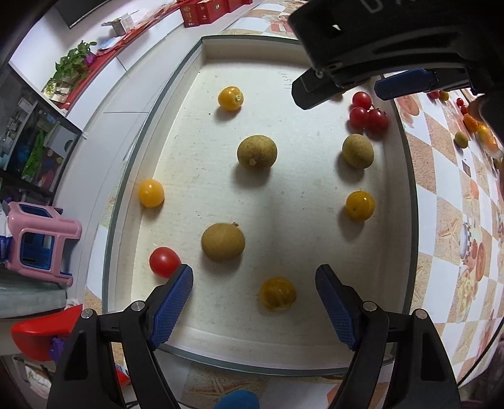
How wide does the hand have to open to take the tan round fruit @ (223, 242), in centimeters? 2.7 centimeters
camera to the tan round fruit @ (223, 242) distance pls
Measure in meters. 0.113 meters
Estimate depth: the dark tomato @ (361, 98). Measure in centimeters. 14.2 centimeters
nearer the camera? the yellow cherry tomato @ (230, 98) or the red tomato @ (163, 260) The red tomato
